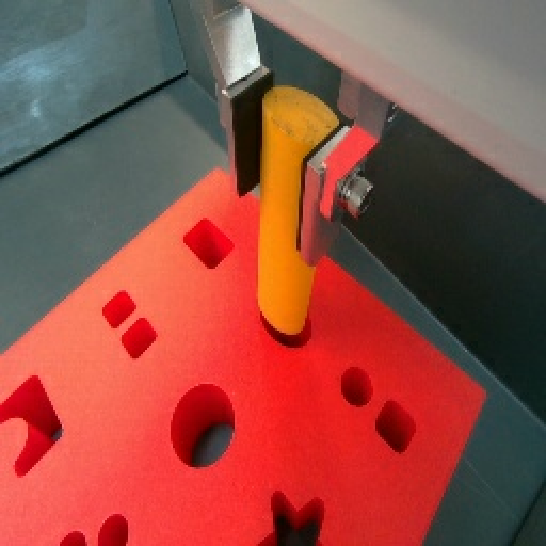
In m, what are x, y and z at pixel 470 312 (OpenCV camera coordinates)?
(0.149, 0.022, 0.241)

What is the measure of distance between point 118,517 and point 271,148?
155 millimetres

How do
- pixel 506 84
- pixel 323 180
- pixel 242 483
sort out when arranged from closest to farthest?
1. pixel 506 84
2. pixel 323 180
3. pixel 242 483

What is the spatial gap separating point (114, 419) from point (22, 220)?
0.820 ft

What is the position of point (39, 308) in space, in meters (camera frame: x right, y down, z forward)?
(-0.199, 0.023, 0.289)

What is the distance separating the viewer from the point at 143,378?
0.652 ft

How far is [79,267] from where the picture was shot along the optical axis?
1.009ft

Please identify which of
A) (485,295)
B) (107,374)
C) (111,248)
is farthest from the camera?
(111,248)

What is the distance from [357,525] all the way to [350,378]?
6.1 centimetres

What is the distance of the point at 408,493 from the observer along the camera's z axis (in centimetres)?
16.3

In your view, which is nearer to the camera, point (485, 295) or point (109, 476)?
point (109, 476)

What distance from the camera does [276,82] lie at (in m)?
0.338

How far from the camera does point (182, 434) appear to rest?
0.202 m

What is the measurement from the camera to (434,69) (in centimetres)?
6.3

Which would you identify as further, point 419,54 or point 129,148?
point 129,148

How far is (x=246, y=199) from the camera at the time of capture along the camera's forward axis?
0.266 m

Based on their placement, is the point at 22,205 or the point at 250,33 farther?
the point at 22,205

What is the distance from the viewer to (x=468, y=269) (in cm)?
23.5

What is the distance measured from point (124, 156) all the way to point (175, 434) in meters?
0.279

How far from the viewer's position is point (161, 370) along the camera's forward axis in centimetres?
20.1

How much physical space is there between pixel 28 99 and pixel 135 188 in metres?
0.165

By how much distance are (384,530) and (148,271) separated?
18.6 cm

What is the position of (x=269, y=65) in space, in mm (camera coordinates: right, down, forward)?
(3, -158, 337)
